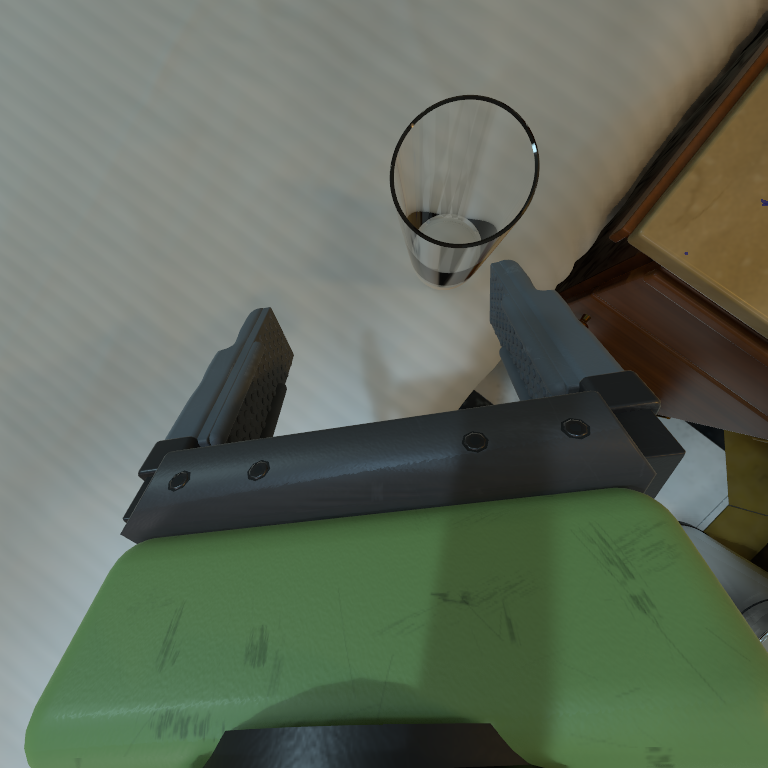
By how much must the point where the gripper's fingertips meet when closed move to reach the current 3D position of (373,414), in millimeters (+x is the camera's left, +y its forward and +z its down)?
(9, 149, 60)

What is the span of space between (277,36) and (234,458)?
388mm

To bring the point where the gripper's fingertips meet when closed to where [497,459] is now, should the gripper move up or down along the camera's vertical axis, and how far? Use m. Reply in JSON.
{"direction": "down", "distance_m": 0.045}

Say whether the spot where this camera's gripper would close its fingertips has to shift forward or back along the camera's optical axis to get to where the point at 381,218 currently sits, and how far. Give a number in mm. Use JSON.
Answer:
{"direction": "forward", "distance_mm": 137}

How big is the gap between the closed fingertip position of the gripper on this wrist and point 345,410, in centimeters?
16.6

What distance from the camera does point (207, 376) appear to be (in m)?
0.114

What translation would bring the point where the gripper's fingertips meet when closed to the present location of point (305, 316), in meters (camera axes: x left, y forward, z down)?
(0.071, 0.151, -0.029)

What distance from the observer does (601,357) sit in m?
0.084

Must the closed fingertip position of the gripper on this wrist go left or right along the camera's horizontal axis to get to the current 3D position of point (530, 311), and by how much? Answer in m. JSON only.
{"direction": "right", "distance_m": 0.047}

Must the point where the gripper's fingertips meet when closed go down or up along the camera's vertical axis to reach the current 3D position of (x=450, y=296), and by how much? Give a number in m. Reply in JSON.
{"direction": "up", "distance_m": 0.044}

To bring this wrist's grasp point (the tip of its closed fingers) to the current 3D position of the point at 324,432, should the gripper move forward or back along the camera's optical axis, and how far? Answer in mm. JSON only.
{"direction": "back", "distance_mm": 79}

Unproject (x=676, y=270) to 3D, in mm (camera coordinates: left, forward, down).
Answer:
(-246, 278, -95)

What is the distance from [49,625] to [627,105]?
29.32 inches

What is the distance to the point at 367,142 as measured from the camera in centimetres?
28.4

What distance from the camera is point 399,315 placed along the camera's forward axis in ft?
0.957

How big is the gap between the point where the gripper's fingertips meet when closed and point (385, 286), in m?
0.152

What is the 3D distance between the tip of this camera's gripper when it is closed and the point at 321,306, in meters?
0.163

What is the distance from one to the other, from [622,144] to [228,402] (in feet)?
1.166

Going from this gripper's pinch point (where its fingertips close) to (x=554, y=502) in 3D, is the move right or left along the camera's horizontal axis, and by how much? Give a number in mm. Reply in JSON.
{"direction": "right", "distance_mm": 27}

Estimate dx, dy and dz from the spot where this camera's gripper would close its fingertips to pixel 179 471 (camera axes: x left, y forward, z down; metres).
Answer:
(0.043, -0.079, 0.051)
